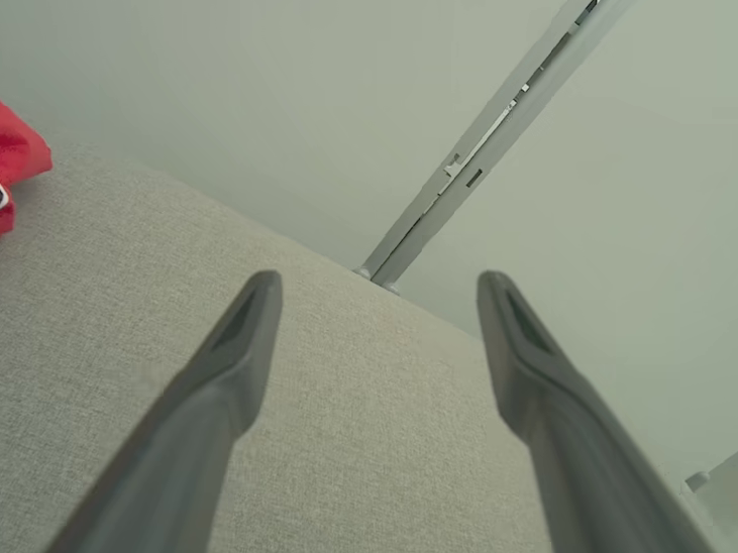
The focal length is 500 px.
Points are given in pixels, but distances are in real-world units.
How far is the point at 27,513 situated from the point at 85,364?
3.18 inches

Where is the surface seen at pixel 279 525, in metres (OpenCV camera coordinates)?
(-0.047, 0.132, 0.263)

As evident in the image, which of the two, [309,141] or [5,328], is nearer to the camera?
[5,328]

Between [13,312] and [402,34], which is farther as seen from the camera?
[402,34]

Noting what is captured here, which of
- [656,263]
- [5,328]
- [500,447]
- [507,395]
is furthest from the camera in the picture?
[656,263]

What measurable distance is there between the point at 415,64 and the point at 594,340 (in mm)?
666

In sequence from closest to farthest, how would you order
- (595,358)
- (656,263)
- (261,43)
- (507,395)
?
1. (507,395)
2. (261,43)
3. (656,263)
4. (595,358)

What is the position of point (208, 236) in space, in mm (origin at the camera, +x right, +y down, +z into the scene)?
(-140, -35, 427)

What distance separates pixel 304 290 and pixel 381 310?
103 millimetres

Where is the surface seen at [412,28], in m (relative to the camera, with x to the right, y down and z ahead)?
(0.062, -0.349, 0.678)

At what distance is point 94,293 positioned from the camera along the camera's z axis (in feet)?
0.988

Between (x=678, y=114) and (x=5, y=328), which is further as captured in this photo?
(x=678, y=114)

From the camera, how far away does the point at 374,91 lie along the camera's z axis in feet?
2.358

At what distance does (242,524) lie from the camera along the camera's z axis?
25.3 cm

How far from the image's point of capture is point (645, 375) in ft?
3.534

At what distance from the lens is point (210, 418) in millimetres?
72

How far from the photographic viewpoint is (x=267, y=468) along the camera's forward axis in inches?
11.16

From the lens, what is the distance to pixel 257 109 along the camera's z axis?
718mm

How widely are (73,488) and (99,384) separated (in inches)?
2.25

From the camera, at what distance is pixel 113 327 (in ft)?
0.954

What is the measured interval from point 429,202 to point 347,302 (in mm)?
395

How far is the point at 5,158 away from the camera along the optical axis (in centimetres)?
25.8

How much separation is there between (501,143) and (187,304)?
0.603 meters
